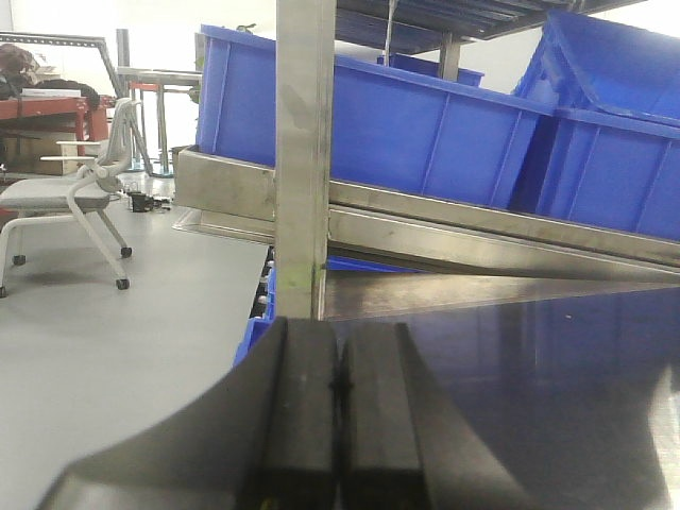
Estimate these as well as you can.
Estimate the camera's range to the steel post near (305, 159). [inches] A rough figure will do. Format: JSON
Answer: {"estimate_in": 24}
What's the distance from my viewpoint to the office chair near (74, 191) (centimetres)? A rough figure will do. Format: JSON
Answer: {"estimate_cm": 226}
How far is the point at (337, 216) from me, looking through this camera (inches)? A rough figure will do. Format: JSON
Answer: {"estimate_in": 25}
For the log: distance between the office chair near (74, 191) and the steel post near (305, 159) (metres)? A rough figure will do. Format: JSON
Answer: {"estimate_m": 1.96}
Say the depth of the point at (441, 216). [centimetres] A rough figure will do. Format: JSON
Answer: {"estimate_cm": 68}
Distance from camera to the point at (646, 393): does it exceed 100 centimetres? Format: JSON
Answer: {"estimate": false}
